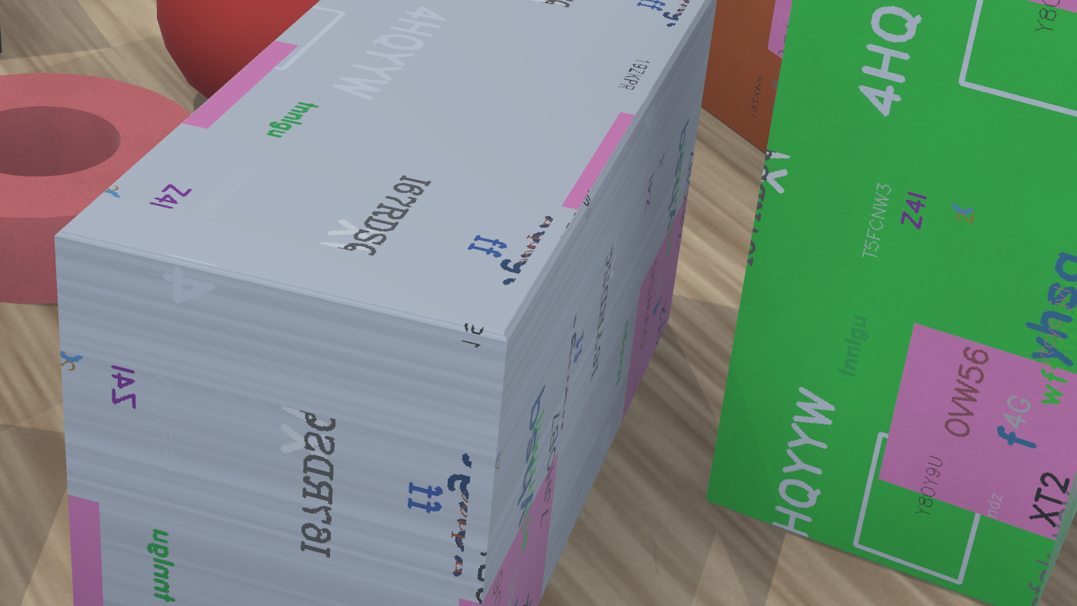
Prompt: What's the distance to the surface at (x=260, y=44) from the camera position?
(a) 1031mm (b) 247mm (c) 398mm (d) 640mm
Response: (c)

Prompt: What's the distance to the surface at (x=9, y=207) from the camera position?
(a) 632mm (b) 348mm (c) 1147mm
Response: (b)

Prompt: What's the distance to the surface at (x=961, y=430) from the camera position?
(a) 290mm (b) 164mm
Response: (a)

Prompt: What's the distance to the surface at (x=997, y=451) from the camera position?
(a) 614mm (b) 289mm (c) 136mm
Response: (b)

Prompt: What's the distance to the surface at (x=806, y=155) from the camera position?
(a) 1019mm (b) 536mm (c) 281mm
Response: (c)

Prompt: What's the distance to the surface at (x=249, y=48) from the camera position?
(a) 137mm (b) 234mm (c) 80mm (d) 398mm
Response: (d)

Prompt: What's the distance from my viewpoint to the surface at (x=313, y=113)?
(a) 103mm (b) 272mm (c) 168mm
Response: (b)

Prompt: What's the as-the-crow-flies distance from the surface at (x=9, y=207) to the surface at (x=313, y=113)?
(a) 46mm (b) 10mm (c) 102mm (d) 21mm
Response: (c)

